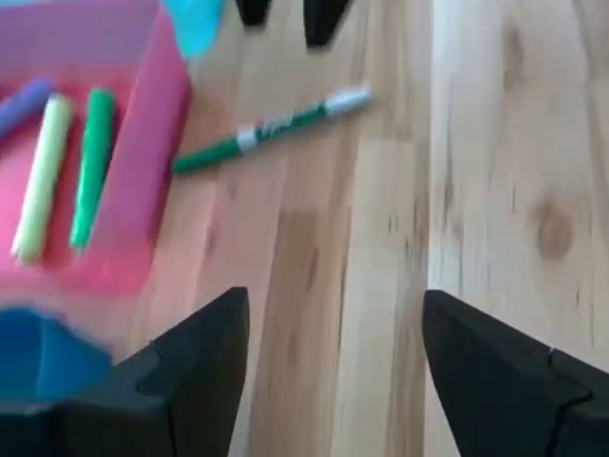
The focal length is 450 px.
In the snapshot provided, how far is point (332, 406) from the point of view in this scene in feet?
0.734

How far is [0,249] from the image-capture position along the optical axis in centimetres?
29.8

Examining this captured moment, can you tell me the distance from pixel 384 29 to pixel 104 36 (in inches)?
7.60

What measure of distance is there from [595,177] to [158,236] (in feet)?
0.842

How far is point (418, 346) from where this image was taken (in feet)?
0.746

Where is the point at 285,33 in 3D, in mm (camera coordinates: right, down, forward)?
(-14, -142, 330)

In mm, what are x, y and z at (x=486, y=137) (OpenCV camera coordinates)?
(108, -54, 267)

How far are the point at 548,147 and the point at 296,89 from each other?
0.162 m

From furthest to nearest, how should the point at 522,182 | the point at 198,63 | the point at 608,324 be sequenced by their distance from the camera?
the point at 198,63, the point at 522,182, the point at 608,324

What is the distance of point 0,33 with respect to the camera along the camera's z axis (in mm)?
318

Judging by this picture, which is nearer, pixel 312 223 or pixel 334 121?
pixel 312 223

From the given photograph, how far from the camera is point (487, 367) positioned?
0.077m

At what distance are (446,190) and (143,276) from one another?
186mm

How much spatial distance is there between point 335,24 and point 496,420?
178 mm

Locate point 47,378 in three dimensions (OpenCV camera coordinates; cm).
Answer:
(-11.1, 6.5, 19.1)

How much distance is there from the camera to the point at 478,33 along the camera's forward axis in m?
0.298

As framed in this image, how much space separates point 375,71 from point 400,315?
0.165 m

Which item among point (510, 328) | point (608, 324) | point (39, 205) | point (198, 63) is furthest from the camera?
point (198, 63)

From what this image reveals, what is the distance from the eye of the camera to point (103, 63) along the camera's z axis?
12.93 inches

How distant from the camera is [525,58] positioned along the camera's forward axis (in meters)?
0.284

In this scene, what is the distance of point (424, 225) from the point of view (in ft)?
0.829

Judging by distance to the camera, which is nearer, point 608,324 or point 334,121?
point 608,324

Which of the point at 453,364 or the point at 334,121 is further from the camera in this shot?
the point at 334,121
